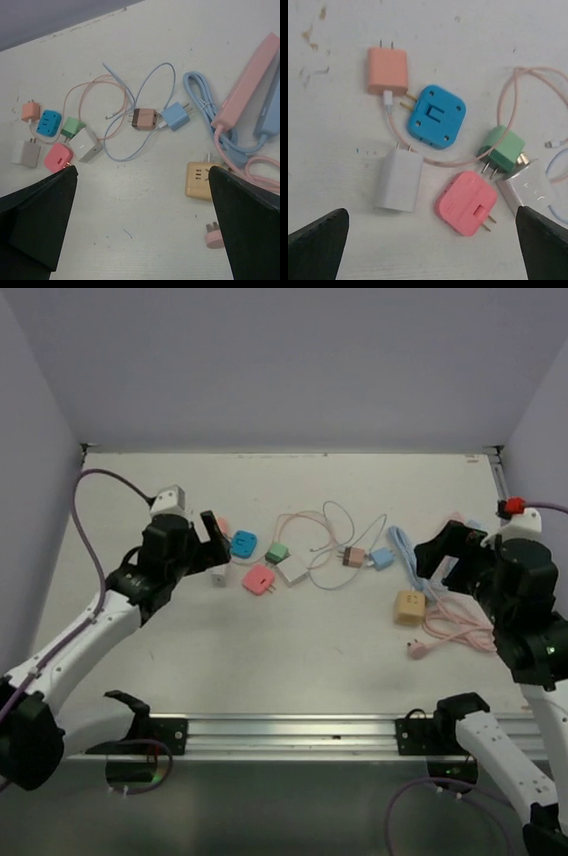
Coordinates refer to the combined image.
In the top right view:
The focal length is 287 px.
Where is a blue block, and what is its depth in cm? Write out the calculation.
Position in the image: (437, 116)
Edges: (424, 142), (449, 92)
Apparent size = sqrt((449 - 424)**2 + (142 - 92)**2) = 56 px
Physical size ~ 6.6 cm
Depth = focal length * physical size / apparent size = 287 * 6.6 / 56 = 33.8 cm
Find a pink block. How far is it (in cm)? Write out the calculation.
Position in the image: (466, 202)
Edges: (448, 224), (485, 180)
Apparent size = sqrt((485 - 448)**2 + (224 - 180)**2) = 57 px
Physical size ~ 6.6 cm
Depth = focal length * physical size / apparent size = 287 * 6.6 / 57 = 33.2 cm
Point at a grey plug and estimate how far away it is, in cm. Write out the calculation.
Position in the image: (399, 180)
Edges: (393, 209), (404, 149)
Apparent size = sqrt((404 - 393)**2 + (209 - 149)**2) = 61 px
Physical size ~ 5.5 cm
Depth = focal length * physical size / apparent size = 287 * 5.5 / 61 = 25.9 cm
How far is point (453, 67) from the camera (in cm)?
35.6
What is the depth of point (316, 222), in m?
0.120
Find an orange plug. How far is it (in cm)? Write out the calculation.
Position in the image: (387, 70)
Edges: (387, 48), (387, 90)
Apparent size = 90 - 48 = 42 px
Physical size ~ 4.5 cm
Depth = focal length * physical size / apparent size = 287 * 4.5 / 42 = 30.8 cm
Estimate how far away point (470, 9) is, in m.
0.378
